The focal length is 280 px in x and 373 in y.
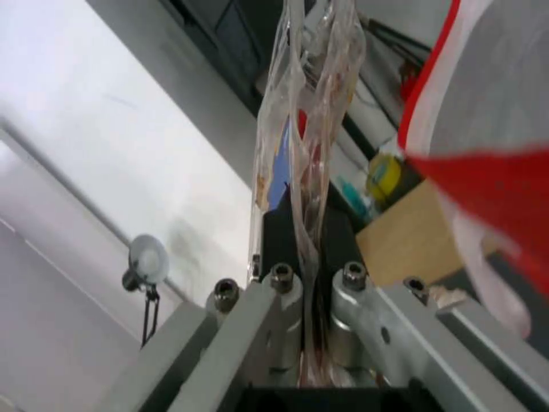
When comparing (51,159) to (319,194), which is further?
(51,159)

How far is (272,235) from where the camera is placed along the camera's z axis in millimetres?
112

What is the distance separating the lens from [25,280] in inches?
42.98

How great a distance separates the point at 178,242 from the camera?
98.9 centimetres

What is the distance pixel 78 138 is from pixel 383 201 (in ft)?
3.453

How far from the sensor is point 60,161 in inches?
37.93

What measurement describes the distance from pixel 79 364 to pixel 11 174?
60.1 cm

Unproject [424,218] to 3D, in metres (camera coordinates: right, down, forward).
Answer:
(0.315, 0.020, 0.588)

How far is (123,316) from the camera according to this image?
1.219m

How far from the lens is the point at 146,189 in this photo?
0.912 metres

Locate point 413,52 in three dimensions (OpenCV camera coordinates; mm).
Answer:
(1173, -982, 2346)

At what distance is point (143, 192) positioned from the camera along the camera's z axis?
0.923m

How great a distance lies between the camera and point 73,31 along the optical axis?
73.1 cm

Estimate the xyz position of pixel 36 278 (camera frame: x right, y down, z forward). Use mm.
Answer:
(-971, 218, 1115)

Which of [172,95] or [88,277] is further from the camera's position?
[88,277]

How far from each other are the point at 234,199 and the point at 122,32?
44.8cm

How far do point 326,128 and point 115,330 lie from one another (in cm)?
138.6

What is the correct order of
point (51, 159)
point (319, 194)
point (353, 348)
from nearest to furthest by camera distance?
1. point (353, 348)
2. point (319, 194)
3. point (51, 159)

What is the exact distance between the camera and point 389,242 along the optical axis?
64.4 cm

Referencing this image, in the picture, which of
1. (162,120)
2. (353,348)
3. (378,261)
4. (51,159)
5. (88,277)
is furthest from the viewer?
(88,277)

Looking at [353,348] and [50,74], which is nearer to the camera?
[353,348]

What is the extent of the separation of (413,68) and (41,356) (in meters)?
2.779

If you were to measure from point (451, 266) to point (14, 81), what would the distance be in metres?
1.242
